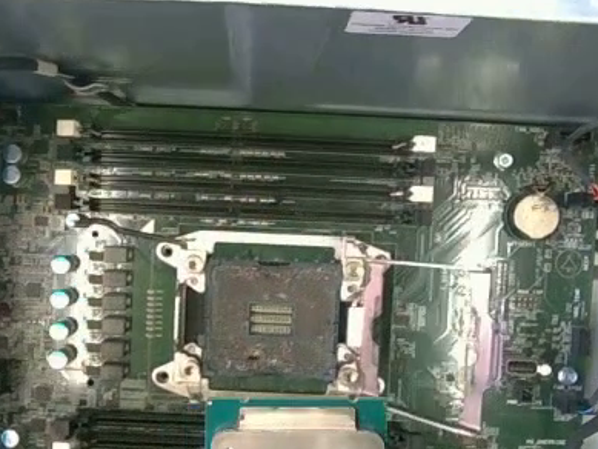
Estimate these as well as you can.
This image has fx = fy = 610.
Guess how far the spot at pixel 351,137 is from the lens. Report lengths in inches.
10.7 inches
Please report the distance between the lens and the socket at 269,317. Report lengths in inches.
10.5 inches
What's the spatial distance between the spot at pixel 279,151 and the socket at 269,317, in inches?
2.9 inches
